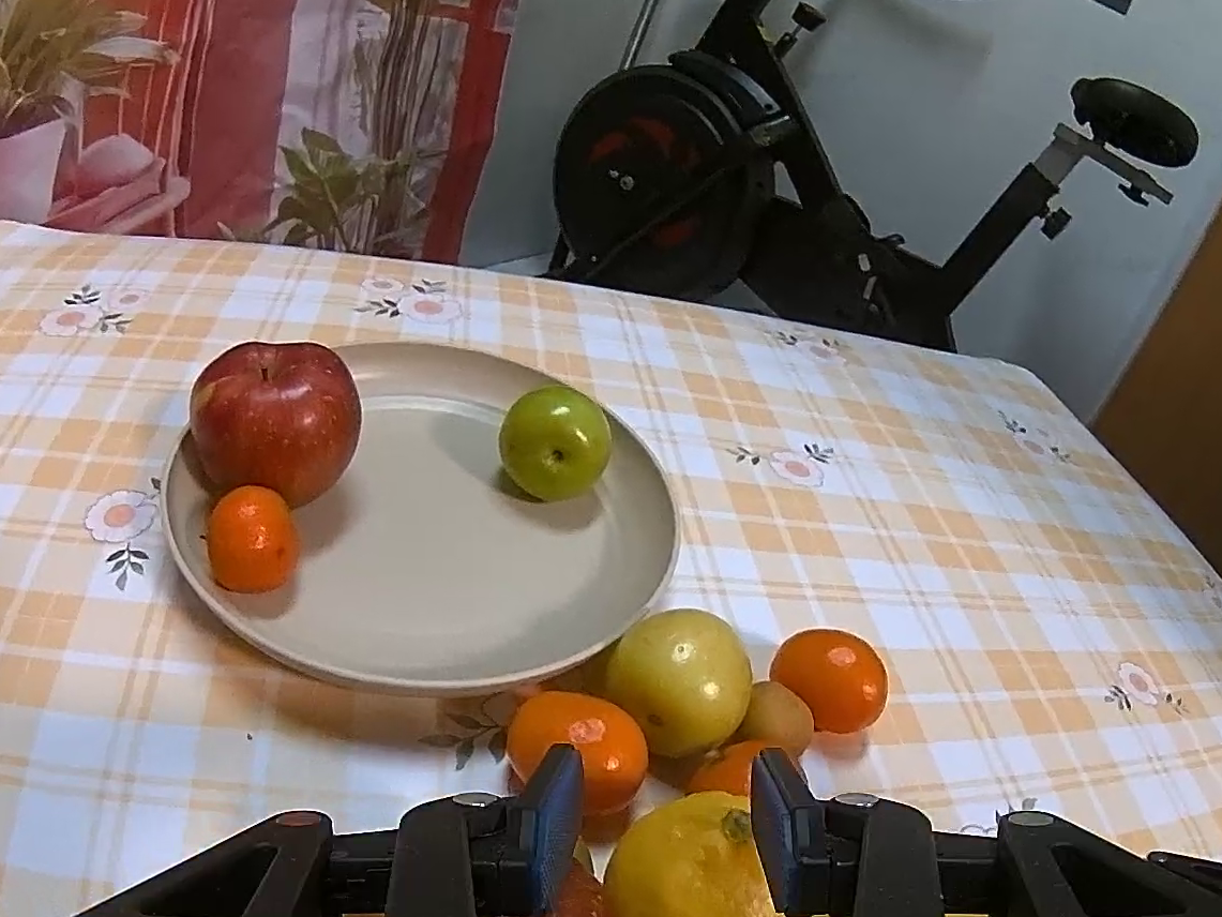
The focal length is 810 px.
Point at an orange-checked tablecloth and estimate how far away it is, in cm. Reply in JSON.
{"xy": [1001, 537], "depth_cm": 42.9}
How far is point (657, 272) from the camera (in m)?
1.44
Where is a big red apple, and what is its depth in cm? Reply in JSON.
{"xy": [275, 421], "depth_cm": 23.9}
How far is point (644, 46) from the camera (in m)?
1.46
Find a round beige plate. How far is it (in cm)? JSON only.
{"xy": [466, 590], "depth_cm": 28.2}
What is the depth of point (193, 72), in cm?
51.0
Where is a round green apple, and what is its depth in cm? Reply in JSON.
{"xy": [554, 442], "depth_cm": 30.4}
